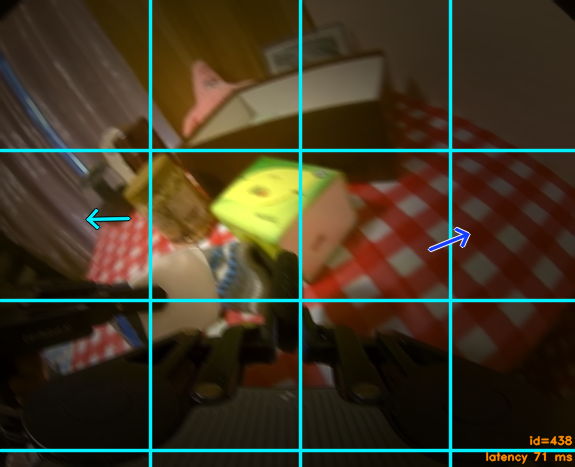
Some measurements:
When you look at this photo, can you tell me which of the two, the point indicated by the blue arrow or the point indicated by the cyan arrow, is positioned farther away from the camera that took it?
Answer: point indicated by the cyan arrow
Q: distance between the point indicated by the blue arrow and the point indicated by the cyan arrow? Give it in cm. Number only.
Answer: 206.1
